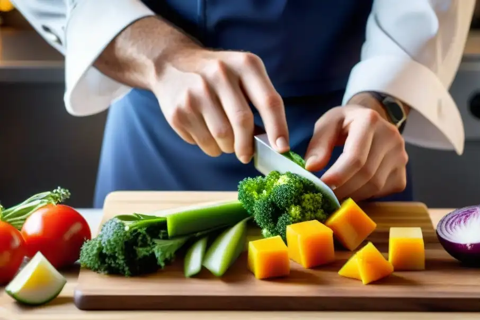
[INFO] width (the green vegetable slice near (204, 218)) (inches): 1
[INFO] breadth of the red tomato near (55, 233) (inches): 3
